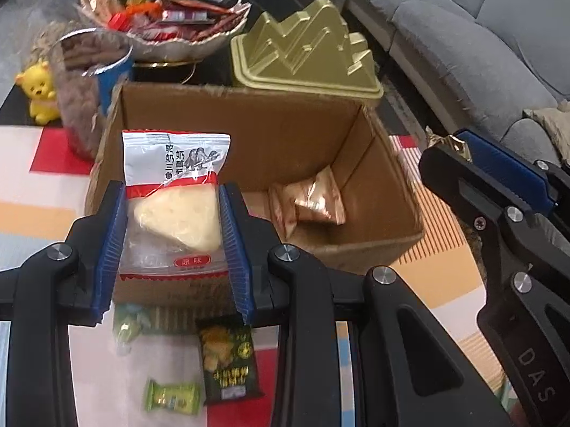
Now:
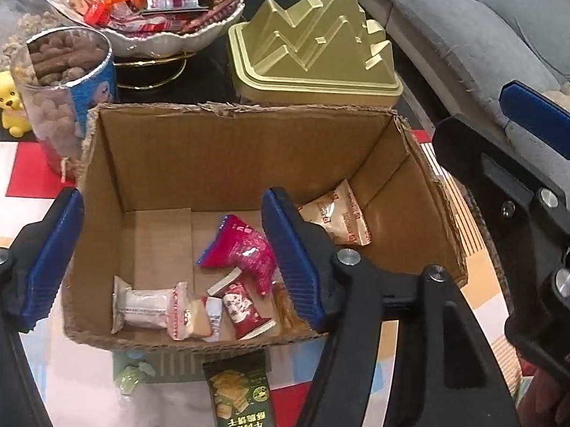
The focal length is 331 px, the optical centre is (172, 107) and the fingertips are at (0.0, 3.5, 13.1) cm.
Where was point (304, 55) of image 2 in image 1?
[292, 60]
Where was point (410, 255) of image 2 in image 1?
[382, 232]
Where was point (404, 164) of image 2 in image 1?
[371, 146]
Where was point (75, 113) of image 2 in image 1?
[99, 98]
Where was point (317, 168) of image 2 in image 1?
[301, 153]
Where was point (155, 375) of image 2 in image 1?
[151, 327]
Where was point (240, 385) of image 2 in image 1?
[227, 340]
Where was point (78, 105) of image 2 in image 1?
[102, 91]
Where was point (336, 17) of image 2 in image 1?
[320, 28]
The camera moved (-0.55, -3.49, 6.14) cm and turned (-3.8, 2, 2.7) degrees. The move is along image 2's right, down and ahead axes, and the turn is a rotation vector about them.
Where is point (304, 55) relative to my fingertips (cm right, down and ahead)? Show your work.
Match in image 1: (292, 60)
Lens distortion: small
With the camera's turn undone = (292, 60) rotated by (3.8, -2, -2.7) degrees = (278, 33)
Disparity in x = 278 - 304 = -26 px
Pixels from centre = 278 - 172 = 106 px
Depth = (focal length × move right - pixels from centre × move ahead) / disparity = (331 × (-0.55) - 106 × 6.14) / (-26) = (-182.05 - 650.84) / (-26) = -832.89 / (-26) = 32.0 cm
Right of the camera ≈ 13.6 cm
Down from the camera ≈ -5.3 cm
Offset = (right, down, depth) - fingertips = (13.6, -5.3, 32.0) - (0.0, 3.5, 13.1) = (13.6, -8.8, 18.9) cm
Would closing now pinch that exact spot? no
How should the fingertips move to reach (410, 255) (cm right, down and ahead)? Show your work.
Match in image 1: (382, 232)
Lens distortion: too large to triangulate
Estimated depth ≈ 18.2 cm
Right of the camera ≈ 17.9 cm
Down from the camera ≈ 11.1 cm
Offset = (right, down, depth) - fingertips = (17.9, 11.1, 18.2) - (0.0, 3.5, 13.1) = (17.9, 7.6, 5.1) cm
Would closing now pinch that exact spot? no
